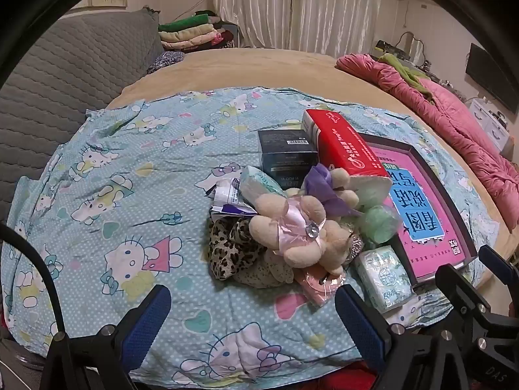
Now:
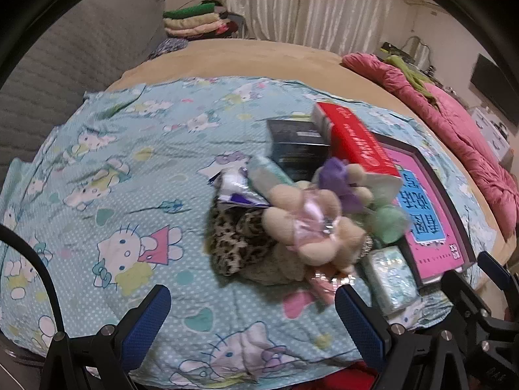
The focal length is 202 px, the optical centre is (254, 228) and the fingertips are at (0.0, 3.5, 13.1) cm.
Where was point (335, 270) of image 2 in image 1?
[325, 272]
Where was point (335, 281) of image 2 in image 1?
[325, 282]
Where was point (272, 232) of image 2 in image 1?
[258, 238]
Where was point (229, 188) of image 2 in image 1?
[221, 199]
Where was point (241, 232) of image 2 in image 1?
[232, 240]
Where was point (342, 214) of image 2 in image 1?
[326, 218]
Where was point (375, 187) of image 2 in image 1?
[362, 190]
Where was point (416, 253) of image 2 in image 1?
[411, 251]
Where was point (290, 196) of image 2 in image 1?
[275, 204]
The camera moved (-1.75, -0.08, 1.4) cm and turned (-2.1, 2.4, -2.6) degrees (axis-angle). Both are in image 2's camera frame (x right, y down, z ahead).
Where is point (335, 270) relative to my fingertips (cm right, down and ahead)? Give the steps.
Match in image 1: (325, 272)
Lens distortion: too large to triangulate
Estimated depth ~ 18.4 cm
Right of the camera ~ 8.0 cm
Down from the camera ~ 4.1 cm
Offset = (right, down, depth) - fingertips = (8.0, 4.1, 18.4) - (0.0, 3.5, 13.1) = (8.0, 0.6, 5.3) cm
Would closing now pinch that exact spot? no
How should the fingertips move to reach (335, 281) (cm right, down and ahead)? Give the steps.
Match in image 1: (325, 282)
Lens distortion: too large to triangulate
Estimated depth ~ 17.9 cm
Right of the camera ~ 7.7 cm
Down from the camera ~ 5.0 cm
Offset = (right, down, depth) - fingertips = (7.7, 5.0, 17.9) - (0.0, 3.5, 13.1) = (7.7, 1.5, 4.8) cm
Would closing now pinch that exact spot? no
